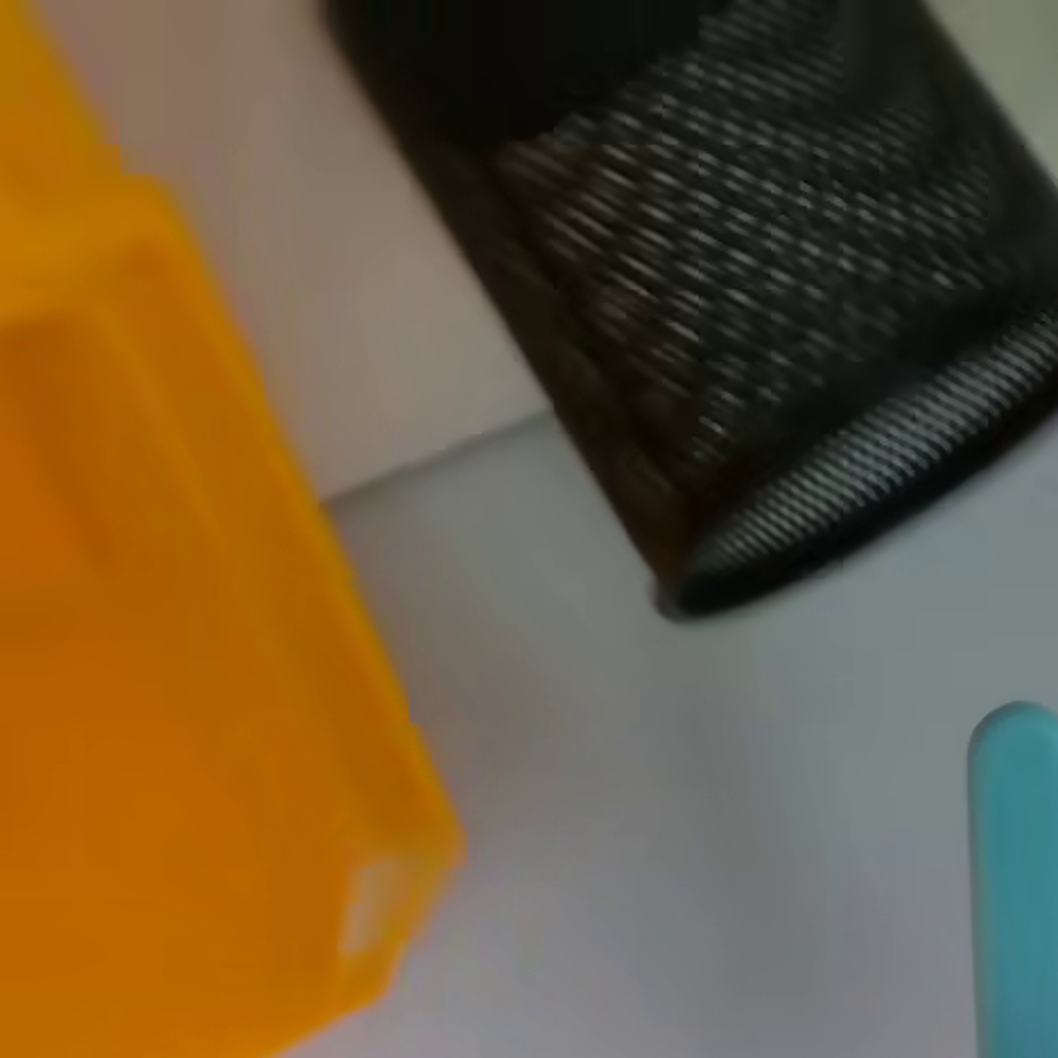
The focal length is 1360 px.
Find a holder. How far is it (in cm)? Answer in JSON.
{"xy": [814, 272], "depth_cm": 16.8}
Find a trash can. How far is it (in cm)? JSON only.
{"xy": [136, 564], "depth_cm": 33.0}
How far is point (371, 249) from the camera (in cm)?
27.6
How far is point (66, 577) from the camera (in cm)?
32.4
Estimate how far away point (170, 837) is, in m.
0.314
